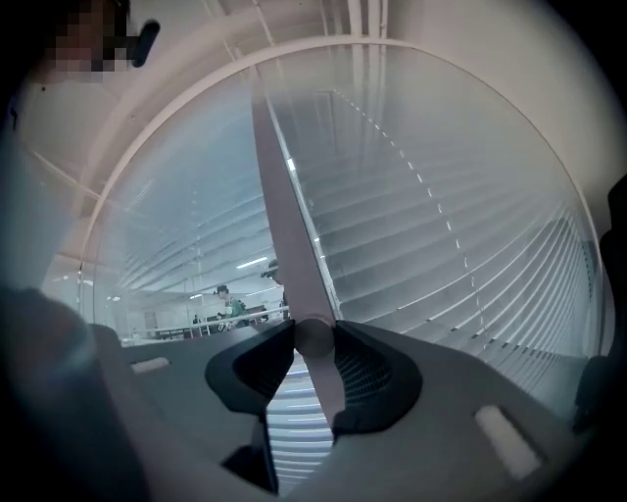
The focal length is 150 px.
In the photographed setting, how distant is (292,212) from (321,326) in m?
0.096

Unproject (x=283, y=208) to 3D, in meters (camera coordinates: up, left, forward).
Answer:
(0.035, 0.027, 0.126)

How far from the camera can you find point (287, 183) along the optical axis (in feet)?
0.421

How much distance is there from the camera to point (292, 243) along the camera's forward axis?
121mm

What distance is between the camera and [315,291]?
0.111 meters

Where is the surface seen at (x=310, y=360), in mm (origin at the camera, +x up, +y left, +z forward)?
(-88, 4, 101)

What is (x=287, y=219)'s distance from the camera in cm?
12.5

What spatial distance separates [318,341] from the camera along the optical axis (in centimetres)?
10.1

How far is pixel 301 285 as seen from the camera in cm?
11.3

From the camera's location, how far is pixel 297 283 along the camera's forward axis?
0.373 ft

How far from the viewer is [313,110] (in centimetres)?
20.6

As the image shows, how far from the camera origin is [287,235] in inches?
4.83

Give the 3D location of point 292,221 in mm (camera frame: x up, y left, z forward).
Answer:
(23, 19, 124)
